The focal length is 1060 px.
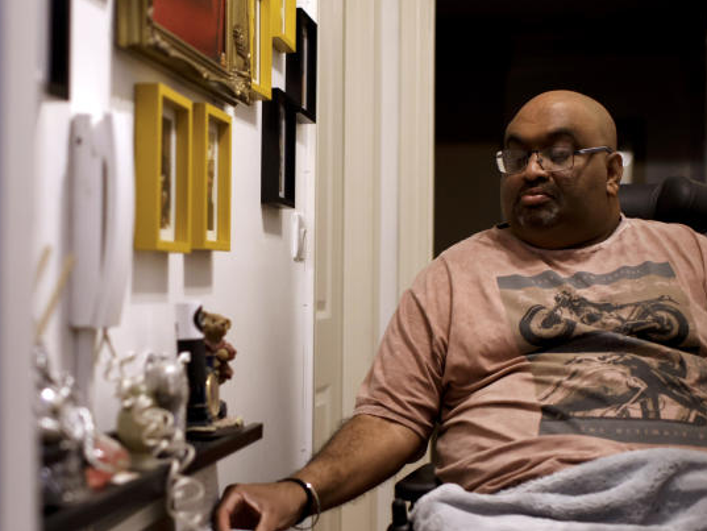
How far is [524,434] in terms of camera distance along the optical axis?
1.65 metres

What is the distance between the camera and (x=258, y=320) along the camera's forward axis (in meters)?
1.79

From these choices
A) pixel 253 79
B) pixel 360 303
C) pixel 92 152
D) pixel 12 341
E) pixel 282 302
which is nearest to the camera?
pixel 12 341

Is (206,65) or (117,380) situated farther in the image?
(206,65)

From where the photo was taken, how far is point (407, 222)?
3054 millimetres

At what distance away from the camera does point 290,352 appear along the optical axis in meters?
2.05

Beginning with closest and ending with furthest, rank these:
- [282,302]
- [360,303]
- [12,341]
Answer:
1. [12,341]
2. [282,302]
3. [360,303]

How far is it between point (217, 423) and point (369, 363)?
5.43 feet

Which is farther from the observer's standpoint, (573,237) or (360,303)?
(360,303)

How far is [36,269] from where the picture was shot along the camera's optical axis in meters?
0.93

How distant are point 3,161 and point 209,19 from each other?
92 cm

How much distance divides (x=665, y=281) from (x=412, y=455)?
52 centimetres

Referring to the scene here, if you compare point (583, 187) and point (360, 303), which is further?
point (360, 303)

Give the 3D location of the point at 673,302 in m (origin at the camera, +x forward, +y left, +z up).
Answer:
(1.80, -0.53, -0.06)

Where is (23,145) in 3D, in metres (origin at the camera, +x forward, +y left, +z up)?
(0.54, 0.17, 0.06)

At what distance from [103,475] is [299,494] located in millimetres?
590

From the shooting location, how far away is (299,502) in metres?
1.47

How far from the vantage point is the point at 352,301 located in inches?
117

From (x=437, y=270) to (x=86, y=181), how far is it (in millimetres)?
1006

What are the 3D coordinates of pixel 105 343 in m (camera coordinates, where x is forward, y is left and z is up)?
(1.10, 0.26, -0.08)

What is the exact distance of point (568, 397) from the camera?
1679mm

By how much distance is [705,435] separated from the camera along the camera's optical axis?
1633 millimetres

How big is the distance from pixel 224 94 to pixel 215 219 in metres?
0.20
